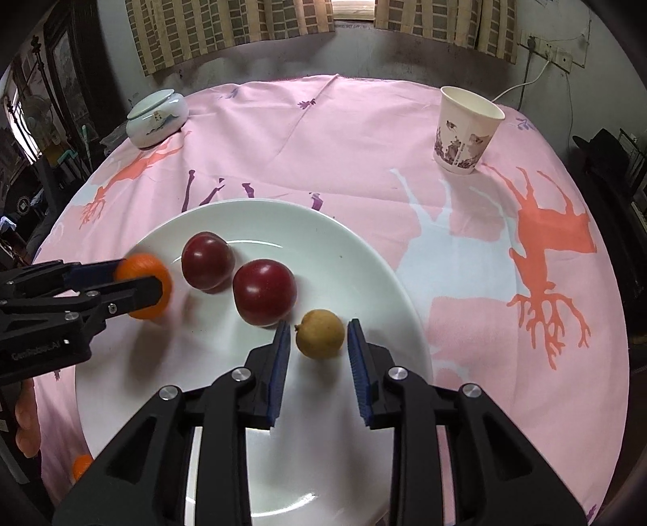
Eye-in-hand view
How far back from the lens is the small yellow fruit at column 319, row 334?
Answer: around 13.0 centimetres
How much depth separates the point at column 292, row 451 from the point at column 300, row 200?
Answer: around 10.8 centimetres
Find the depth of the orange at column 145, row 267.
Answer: around 13.7 centimetres
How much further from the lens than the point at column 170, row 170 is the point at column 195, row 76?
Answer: around 51.9 centimetres
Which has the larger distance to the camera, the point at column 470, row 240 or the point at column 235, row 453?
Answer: the point at column 470, row 240
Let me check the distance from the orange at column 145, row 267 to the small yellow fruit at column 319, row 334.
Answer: around 12.2 centimetres
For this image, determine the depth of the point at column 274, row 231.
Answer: around 17.9 centimetres
